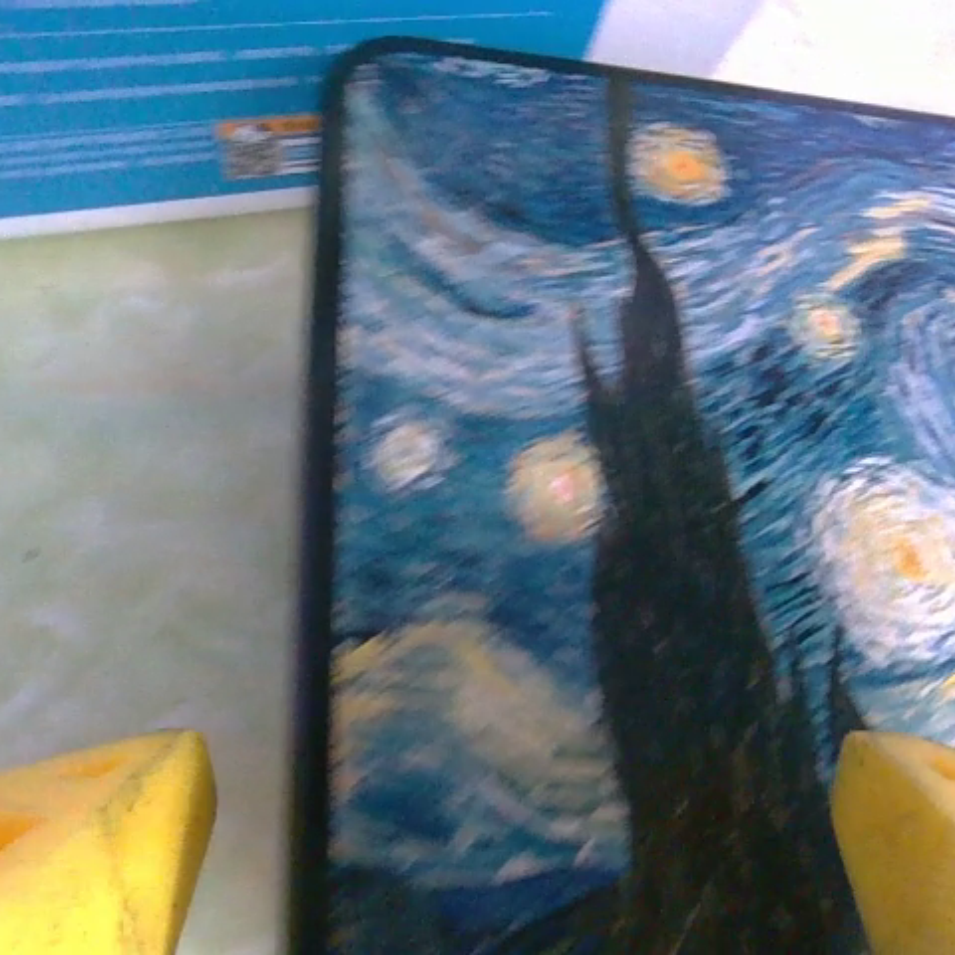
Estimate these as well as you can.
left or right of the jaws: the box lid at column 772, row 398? Right
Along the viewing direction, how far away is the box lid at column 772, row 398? Roughly 4.8in
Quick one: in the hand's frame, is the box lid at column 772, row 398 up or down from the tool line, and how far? 0.9in up
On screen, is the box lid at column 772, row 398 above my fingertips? Yes
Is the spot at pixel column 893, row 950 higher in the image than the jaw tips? No
